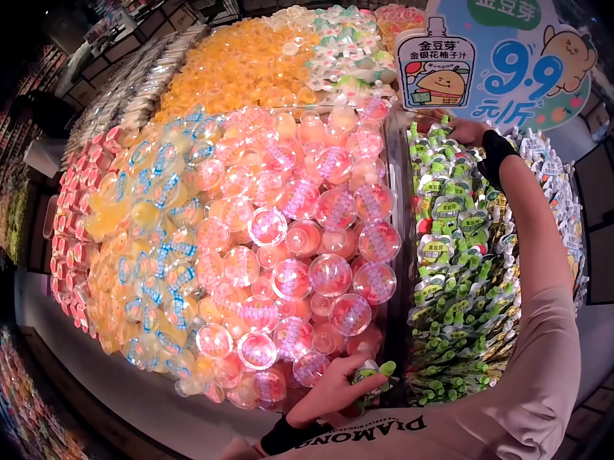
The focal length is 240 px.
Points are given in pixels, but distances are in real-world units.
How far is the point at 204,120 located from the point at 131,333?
594 mm

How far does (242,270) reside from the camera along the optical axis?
1.390 ft

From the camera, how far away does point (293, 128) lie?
1.640 ft

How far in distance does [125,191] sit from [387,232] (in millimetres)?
546

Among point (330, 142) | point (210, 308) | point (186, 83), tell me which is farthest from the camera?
point (186, 83)

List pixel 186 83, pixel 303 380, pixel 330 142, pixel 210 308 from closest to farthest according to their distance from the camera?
pixel 303 380, pixel 210 308, pixel 330 142, pixel 186 83

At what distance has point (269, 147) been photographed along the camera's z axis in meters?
0.471

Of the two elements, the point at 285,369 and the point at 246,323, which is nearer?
the point at 246,323

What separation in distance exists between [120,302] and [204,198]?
14.05 inches

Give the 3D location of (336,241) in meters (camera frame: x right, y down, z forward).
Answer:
(0.051, 0.020, 0.415)

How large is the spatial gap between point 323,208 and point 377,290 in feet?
0.557

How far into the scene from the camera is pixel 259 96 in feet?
1.961

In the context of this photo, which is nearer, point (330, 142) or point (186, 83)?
point (330, 142)

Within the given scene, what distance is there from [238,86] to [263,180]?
0.391 metres

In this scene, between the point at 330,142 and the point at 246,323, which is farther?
the point at 330,142

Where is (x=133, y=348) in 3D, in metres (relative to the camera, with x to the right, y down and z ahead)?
(-0.444, 0.306, 0.426)

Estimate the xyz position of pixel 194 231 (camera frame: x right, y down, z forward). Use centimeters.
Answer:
(-22.7, 0.2, 44.1)

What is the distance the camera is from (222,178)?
457 millimetres

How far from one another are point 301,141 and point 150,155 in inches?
14.03

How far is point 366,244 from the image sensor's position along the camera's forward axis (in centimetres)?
39.4

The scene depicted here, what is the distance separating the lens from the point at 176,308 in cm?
40.8

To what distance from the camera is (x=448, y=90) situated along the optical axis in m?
0.380

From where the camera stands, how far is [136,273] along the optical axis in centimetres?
44.2
